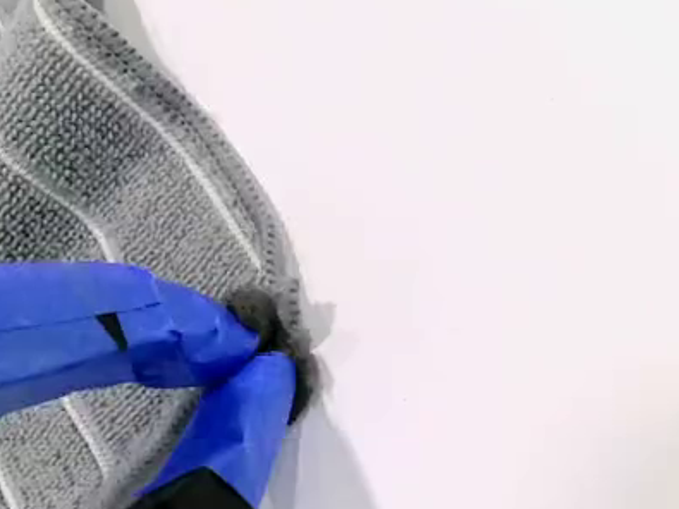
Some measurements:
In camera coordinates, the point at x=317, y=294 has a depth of 140 mm.
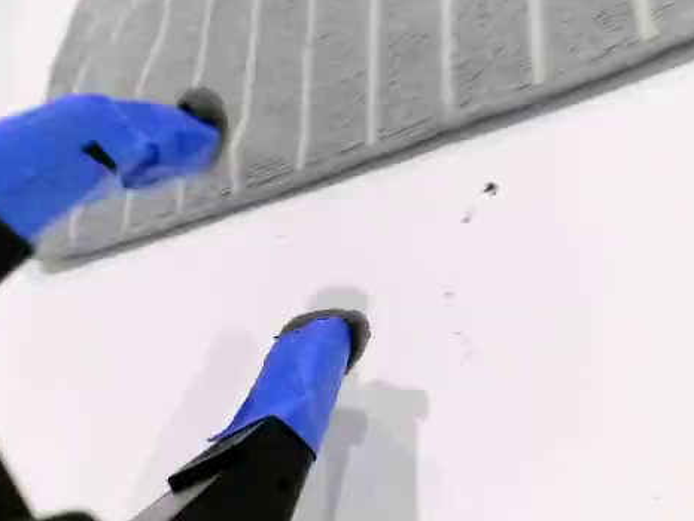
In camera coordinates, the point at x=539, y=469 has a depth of 119 mm.
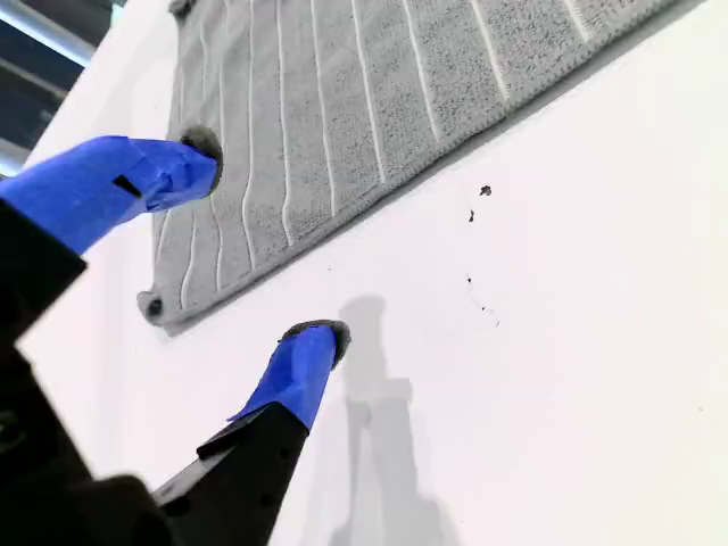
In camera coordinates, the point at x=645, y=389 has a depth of 97 mm.
